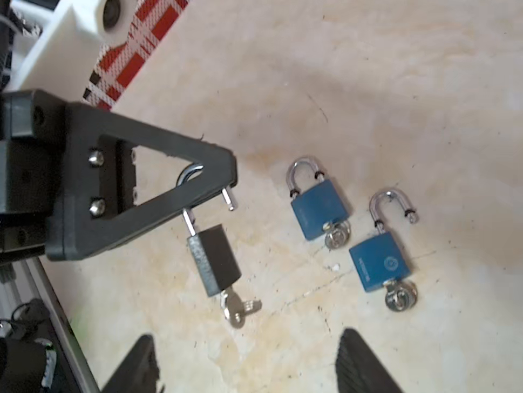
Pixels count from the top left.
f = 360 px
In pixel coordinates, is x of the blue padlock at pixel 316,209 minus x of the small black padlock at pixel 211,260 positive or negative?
Positive
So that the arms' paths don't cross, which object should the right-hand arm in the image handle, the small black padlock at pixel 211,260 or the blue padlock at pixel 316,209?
The blue padlock
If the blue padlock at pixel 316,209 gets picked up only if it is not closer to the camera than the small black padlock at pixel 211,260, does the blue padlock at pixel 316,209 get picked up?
Yes
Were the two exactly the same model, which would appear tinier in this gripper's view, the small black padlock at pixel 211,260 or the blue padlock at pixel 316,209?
The blue padlock
